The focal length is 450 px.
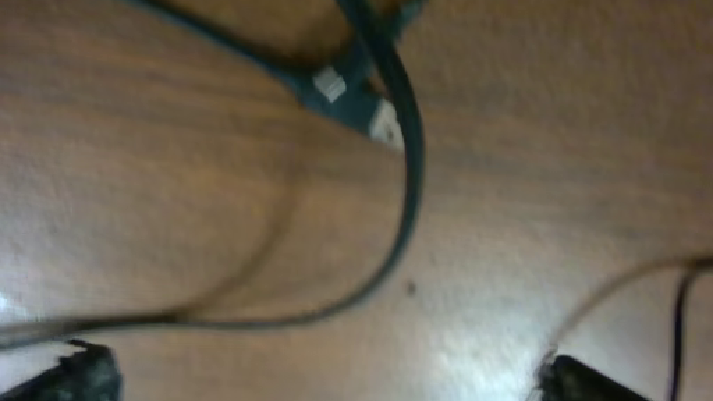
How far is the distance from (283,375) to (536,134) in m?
0.138

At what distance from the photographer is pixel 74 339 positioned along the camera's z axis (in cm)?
16.8

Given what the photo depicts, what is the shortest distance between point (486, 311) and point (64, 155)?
17.0 centimetres

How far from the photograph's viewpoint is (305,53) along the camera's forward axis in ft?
0.500

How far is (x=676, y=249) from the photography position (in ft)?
0.634

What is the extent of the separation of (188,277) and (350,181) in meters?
0.071

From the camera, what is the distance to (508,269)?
0.607 feet

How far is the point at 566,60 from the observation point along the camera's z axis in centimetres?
16.5

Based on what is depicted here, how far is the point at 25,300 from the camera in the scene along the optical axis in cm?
16.1

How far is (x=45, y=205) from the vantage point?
0.153 meters

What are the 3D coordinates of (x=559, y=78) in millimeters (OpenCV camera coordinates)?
(73, -44, 167)

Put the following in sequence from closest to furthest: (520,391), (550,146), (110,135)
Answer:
(110,135)
(550,146)
(520,391)

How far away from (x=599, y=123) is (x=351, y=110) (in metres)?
0.094

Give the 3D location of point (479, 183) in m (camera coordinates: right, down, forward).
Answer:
(0.046, -0.006, 0.173)

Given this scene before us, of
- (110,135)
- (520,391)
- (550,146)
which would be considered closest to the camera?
(110,135)

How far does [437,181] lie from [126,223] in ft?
0.376

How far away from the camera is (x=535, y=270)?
0.187 meters

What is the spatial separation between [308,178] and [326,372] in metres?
0.083

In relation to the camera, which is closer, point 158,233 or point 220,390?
point 158,233

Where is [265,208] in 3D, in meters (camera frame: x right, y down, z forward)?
(-0.033, 0.003, 0.164)

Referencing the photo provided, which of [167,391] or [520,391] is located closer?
[167,391]

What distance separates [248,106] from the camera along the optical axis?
0.154 metres

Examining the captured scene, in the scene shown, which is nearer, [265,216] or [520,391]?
[265,216]
